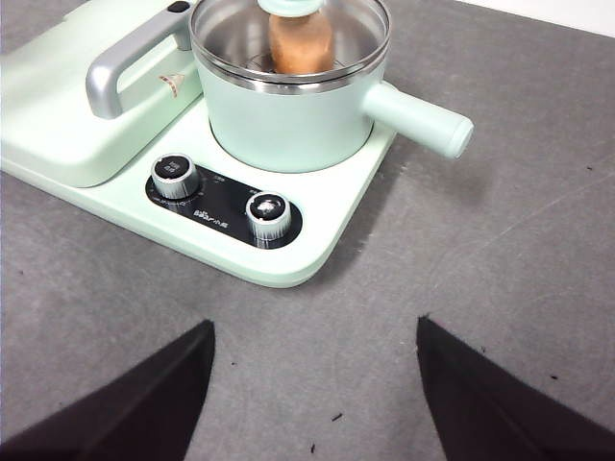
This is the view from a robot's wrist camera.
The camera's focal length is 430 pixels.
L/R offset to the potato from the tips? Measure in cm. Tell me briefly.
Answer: Something like 1.3cm left.
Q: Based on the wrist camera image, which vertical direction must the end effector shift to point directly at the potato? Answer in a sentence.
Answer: It's up.
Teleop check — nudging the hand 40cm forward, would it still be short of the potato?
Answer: No
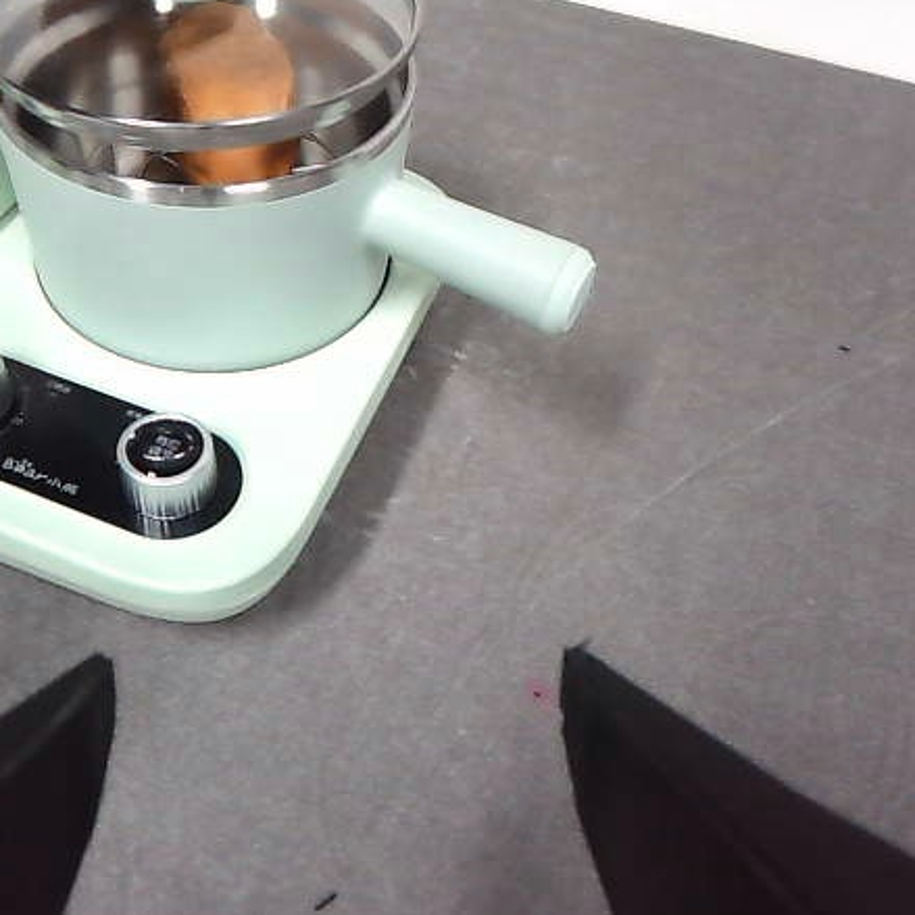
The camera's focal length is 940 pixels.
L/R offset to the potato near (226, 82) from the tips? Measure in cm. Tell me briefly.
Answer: Something like 3.8cm left.
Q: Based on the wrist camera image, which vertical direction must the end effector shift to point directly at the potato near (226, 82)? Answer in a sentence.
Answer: It's up.
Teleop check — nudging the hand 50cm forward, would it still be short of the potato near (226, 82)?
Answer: No
